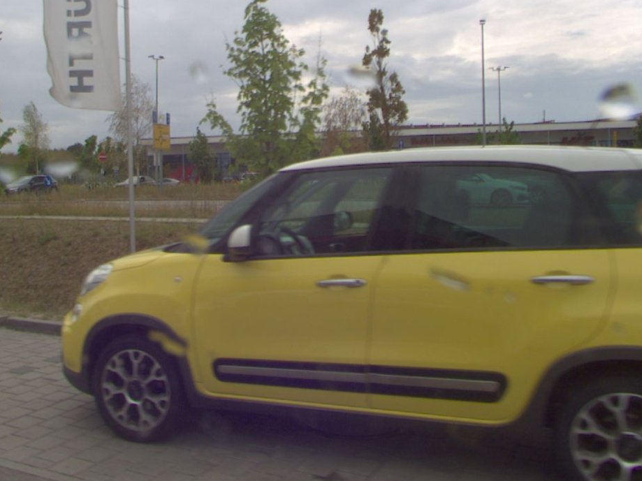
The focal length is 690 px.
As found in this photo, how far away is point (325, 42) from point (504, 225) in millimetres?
7746

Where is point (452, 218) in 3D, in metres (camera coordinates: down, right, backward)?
(-0.11, 0.65, -3.56)

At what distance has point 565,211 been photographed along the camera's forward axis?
11.3ft

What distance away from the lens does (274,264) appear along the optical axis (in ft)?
12.4

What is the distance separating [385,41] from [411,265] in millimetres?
16529

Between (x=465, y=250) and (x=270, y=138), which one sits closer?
(x=465, y=250)

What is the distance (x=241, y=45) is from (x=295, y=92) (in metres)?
1.39

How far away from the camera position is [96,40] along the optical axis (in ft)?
39.6

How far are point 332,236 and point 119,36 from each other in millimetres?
10184

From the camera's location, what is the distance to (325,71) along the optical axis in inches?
385

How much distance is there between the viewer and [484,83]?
145 feet

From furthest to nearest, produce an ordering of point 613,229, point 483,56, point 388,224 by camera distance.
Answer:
point 483,56 > point 388,224 > point 613,229

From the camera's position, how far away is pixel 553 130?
81327 millimetres

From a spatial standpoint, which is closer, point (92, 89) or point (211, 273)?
point (211, 273)

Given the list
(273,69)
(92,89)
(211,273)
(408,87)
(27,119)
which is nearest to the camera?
(211,273)

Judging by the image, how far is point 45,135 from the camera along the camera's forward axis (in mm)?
48938

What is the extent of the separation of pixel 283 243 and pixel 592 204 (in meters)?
1.59

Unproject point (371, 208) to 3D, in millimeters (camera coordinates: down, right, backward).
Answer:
(-165, 261, -3653)

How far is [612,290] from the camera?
329cm

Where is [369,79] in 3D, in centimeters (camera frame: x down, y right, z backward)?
(-428, 130, -1893)

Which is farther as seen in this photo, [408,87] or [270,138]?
[408,87]

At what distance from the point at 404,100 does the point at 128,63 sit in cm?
922

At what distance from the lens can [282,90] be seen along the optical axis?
393 inches
